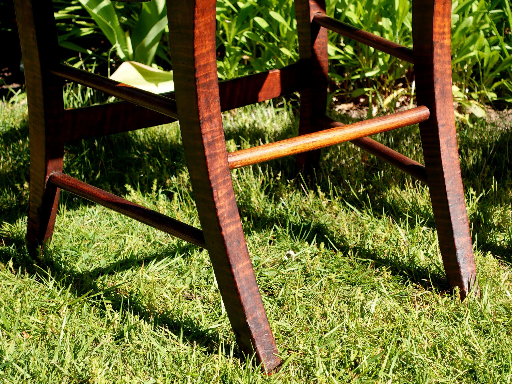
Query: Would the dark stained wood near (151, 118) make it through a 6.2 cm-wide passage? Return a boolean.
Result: true
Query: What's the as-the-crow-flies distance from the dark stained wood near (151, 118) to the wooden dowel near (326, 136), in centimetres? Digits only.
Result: 29.6
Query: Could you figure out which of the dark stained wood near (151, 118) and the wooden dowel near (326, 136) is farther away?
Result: dark stained wood
